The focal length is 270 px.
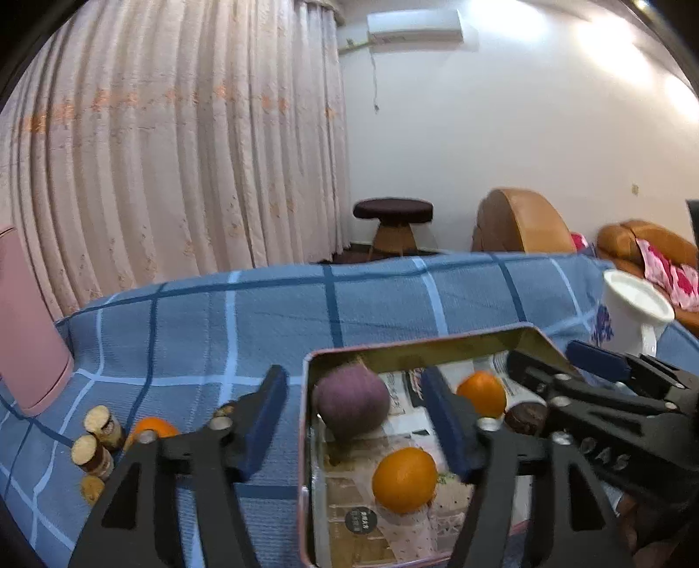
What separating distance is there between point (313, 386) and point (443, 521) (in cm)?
13.3

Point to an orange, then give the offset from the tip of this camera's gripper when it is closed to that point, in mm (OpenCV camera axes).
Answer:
(404, 479), offset (28, 58, -14)

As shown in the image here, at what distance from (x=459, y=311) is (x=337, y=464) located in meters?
0.19

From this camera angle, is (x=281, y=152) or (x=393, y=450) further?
(x=281, y=152)

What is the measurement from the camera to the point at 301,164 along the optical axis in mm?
1746

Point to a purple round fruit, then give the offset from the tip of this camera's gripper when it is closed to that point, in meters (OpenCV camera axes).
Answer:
(352, 404), offset (0.001, 0.027, 0.023)

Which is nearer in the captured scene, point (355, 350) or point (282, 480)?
point (282, 480)

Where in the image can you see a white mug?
[634, 314]

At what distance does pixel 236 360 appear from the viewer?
23.8 centimetres

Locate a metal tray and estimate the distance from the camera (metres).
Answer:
(420,347), 0.203 metres

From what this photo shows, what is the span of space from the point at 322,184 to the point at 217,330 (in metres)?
1.96

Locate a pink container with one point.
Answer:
(26, 332)

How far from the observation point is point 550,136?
1.50m

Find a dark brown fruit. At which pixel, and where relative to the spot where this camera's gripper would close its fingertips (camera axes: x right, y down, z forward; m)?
[524,417], offset (0.119, 0.045, 0.014)

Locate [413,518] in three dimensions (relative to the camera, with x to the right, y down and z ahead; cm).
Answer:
(3.6, 12.8, 11.6)

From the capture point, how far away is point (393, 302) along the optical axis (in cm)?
26.9

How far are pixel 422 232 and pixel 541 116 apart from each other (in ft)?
5.36

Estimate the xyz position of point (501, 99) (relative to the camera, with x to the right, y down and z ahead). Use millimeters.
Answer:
(1256, -1691, 1508)

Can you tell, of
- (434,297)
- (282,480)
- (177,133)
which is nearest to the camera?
(282,480)

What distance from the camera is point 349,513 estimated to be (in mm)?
123

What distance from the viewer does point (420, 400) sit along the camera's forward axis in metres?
0.20

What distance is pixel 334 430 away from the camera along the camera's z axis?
0.531ft

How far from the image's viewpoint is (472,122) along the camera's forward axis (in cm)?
173.5
